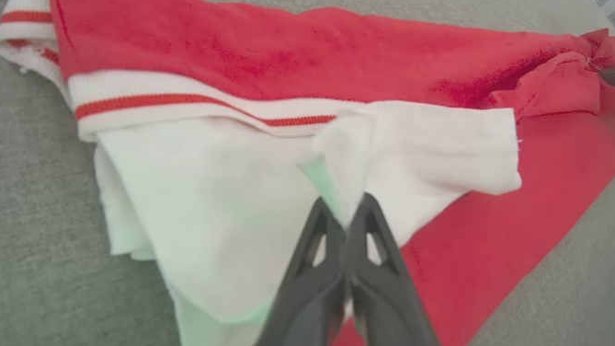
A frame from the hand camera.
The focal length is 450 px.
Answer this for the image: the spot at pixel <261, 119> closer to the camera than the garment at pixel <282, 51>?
Yep.
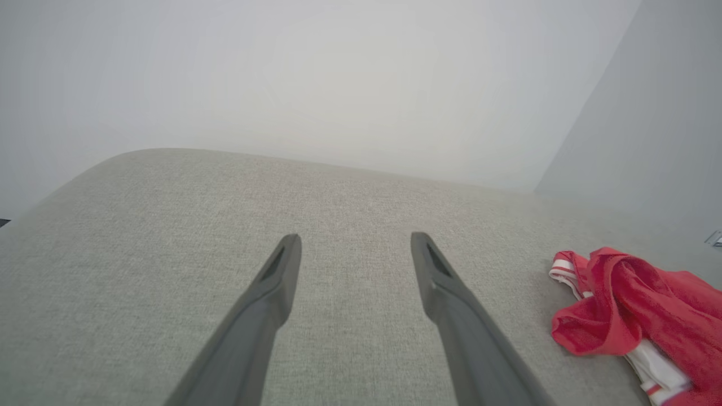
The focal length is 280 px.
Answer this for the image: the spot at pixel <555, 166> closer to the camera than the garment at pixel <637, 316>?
Nope.
